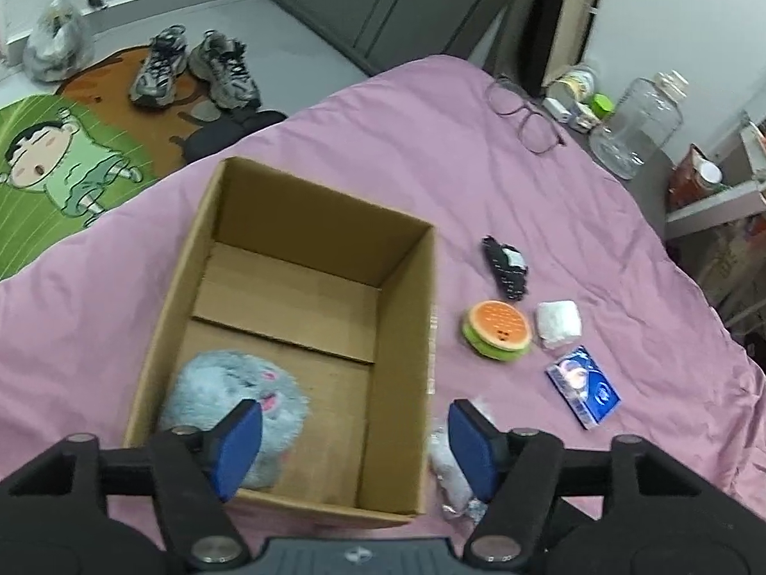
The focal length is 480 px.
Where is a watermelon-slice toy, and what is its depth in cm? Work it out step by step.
Pixel: (497, 330)
Endpoints: (489, 358), (504, 302)
Apparent span = √((504 - 489)² + (358 - 302)²) = 58 px
Physical span ≈ 5.2 cm
Depth = focal length · physical span / apparent span = 480 · 5.2 / 58 = 43.0 cm
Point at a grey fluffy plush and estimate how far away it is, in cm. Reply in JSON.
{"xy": [227, 387], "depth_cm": 24.5}
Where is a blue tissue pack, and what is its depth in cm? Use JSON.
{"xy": [585, 384], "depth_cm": 41.1}
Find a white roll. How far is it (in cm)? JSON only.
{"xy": [559, 321], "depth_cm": 44.0}
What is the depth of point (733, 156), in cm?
80.0
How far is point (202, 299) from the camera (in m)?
0.339
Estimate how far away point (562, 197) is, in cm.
58.4
